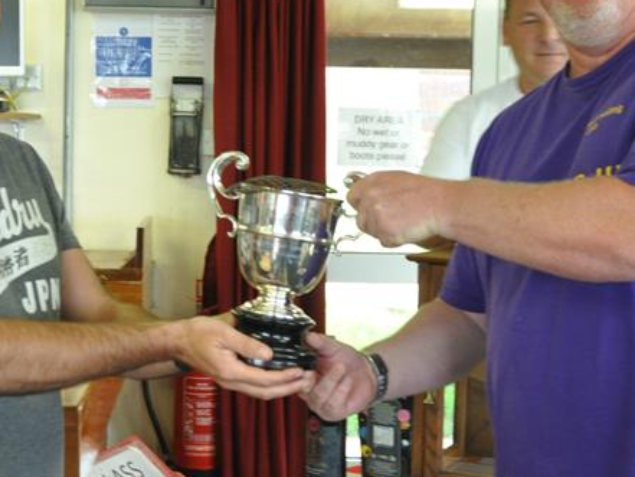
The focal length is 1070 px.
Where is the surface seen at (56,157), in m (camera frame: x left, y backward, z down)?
(1.15, -4.71, -0.36)

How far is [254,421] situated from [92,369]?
3176 millimetres

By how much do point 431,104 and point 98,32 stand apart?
1.52 meters

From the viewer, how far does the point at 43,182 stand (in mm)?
1771

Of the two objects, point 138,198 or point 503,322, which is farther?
point 138,198

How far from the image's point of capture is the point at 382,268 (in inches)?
193

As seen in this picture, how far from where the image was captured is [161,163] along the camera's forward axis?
476 cm

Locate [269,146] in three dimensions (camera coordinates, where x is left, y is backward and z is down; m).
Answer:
(0.20, -4.58, -0.40)

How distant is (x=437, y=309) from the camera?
6.04 feet

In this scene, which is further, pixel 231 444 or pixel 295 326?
pixel 231 444

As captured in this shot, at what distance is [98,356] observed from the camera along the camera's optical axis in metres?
1.47

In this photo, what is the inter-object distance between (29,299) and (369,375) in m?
0.58

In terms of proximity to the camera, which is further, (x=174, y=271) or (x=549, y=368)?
(x=174, y=271)

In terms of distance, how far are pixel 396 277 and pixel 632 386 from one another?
11.9 ft

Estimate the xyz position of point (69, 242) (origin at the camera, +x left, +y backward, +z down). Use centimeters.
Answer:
(43, -184, 1)

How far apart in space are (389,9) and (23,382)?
367 cm

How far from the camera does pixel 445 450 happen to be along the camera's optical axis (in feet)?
8.51

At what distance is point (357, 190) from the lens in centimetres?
146

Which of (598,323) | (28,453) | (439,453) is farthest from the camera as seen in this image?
(439,453)

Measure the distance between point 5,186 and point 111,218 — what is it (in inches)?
124

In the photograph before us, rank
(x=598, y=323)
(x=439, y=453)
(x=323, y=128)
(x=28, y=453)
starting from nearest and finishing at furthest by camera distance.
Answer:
(x=598, y=323) → (x=28, y=453) → (x=439, y=453) → (x=323, y=128)

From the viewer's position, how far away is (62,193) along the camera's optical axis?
15.3 feet

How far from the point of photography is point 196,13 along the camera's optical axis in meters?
4.71
